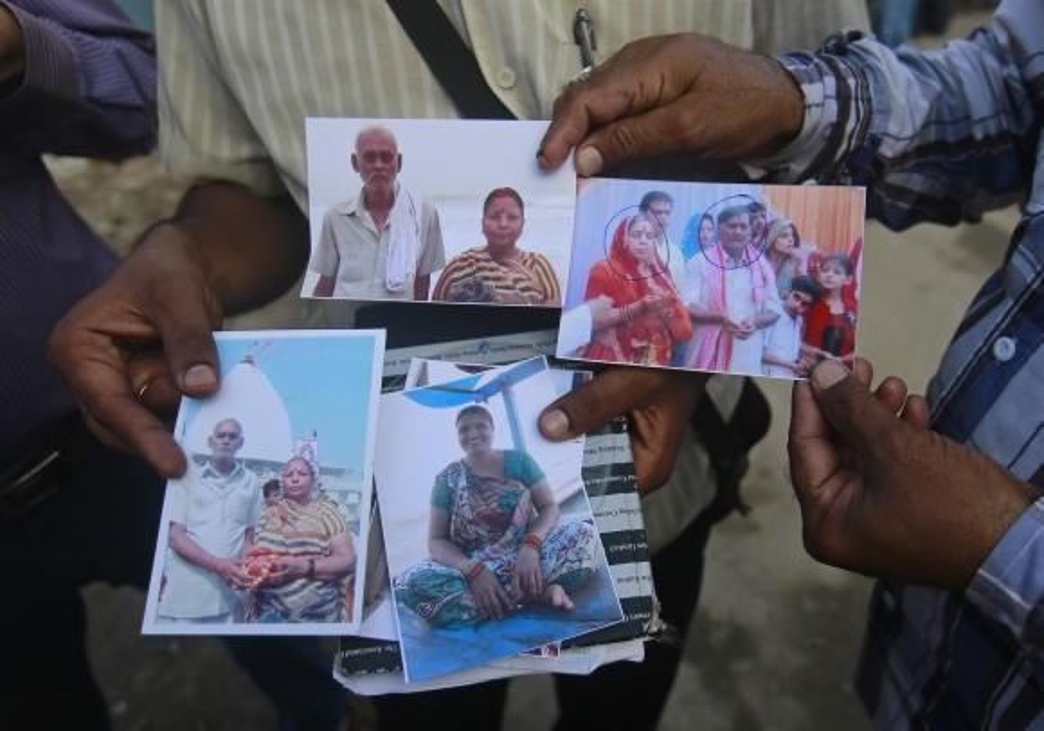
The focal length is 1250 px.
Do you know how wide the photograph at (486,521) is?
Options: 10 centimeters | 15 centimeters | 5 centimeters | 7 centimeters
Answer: 10 centimeters
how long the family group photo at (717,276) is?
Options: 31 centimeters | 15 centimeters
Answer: 15 centimeters
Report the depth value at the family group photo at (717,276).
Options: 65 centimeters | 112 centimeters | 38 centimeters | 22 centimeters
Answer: 65 centimeters
